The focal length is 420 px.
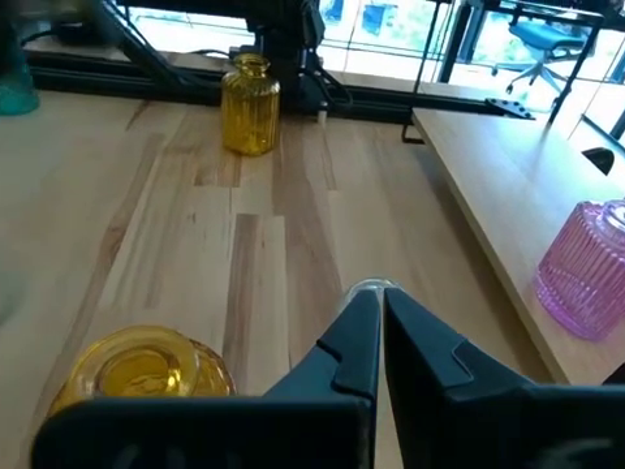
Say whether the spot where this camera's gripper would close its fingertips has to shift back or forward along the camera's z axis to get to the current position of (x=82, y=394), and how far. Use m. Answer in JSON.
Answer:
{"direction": "forward", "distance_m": 0.044}

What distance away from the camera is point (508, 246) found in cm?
33.5

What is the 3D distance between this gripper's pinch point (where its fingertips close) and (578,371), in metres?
0.212

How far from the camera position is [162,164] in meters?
0.442

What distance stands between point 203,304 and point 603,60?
3.952 meters

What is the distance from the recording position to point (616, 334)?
275 mm

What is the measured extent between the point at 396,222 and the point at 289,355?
0.187 meters

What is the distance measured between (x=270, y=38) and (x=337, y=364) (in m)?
0.524

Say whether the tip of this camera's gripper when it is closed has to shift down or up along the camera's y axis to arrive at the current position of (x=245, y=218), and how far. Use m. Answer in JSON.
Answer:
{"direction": "up", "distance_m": 0.033}

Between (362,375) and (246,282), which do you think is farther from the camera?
(246,282)

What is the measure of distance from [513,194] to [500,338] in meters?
0.152

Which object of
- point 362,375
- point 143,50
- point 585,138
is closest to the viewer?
point 362,375

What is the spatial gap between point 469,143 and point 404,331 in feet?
1.461

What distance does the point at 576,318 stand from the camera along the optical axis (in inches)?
10.46

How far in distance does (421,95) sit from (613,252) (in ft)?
1.515

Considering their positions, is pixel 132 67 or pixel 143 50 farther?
pixel 132 67

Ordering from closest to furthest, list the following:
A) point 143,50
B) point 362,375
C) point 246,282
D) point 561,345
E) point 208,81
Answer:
point 362,375
point 561,345
point 246,282
point 143,50
point 208,81

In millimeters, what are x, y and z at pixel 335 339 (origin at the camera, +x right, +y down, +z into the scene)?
(4, 19, 75)

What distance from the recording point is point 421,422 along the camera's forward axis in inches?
2.64

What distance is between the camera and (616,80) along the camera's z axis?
3159 millimetres

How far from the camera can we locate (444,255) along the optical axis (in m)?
0.385

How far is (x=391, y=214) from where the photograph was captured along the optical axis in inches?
16.74

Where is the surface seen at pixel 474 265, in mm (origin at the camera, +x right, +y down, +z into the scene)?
(150, 28, 380)

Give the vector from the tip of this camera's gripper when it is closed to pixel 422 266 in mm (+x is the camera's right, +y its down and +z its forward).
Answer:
(80, 10, 262)

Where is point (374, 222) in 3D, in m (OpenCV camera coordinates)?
(0.061, -0.012, 0.412)

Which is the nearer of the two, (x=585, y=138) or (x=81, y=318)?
(x=81, y=318)

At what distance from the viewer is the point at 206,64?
2.157 feet
